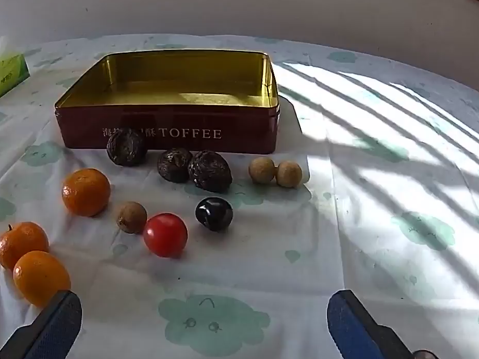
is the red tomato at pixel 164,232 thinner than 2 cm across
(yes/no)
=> no
